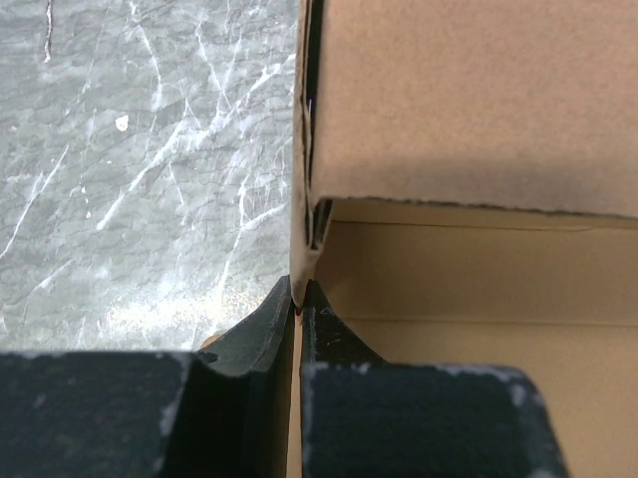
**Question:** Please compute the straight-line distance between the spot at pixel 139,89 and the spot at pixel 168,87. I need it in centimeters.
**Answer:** ~1.9 centimeters

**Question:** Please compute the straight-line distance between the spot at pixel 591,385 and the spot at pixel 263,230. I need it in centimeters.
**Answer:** ~21.1 centimeters

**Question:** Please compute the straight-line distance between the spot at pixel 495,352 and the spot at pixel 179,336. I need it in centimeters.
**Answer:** ~18.1 centimeters

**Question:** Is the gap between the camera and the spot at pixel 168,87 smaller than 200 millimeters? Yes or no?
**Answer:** No

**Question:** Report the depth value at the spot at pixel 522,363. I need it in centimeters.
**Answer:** ~22.5 centimeters

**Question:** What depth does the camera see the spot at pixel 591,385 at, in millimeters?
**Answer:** ~223 millimeters

